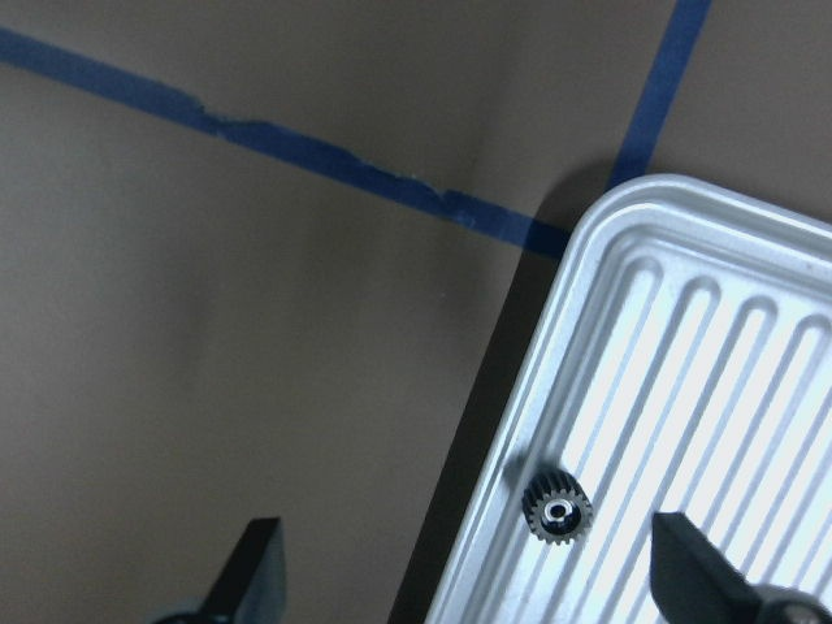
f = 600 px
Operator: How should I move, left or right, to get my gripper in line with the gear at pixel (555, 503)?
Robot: Right.
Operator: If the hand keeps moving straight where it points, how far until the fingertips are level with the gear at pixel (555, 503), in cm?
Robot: 3.8cm.
